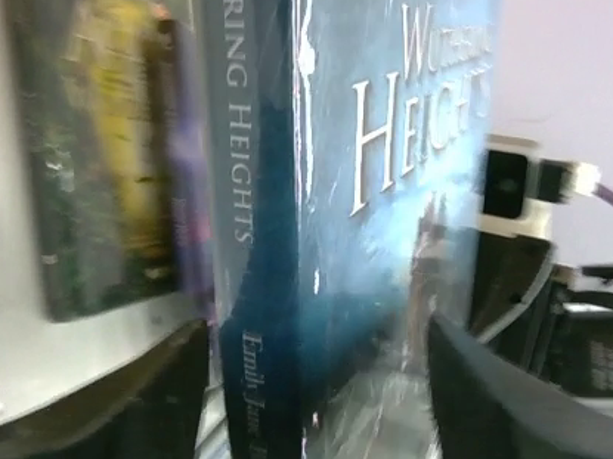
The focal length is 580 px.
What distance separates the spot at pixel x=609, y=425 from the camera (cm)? It's 7.6 centimetres away.
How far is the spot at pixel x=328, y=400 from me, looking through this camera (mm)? 120 millimetres or so.
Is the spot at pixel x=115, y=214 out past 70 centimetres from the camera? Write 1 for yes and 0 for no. 0
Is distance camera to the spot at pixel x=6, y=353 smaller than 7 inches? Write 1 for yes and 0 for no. 0
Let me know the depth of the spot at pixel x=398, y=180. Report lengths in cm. About 13.7 centimetres.
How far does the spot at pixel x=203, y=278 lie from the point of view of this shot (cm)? Approximately 33.6 centimetres.
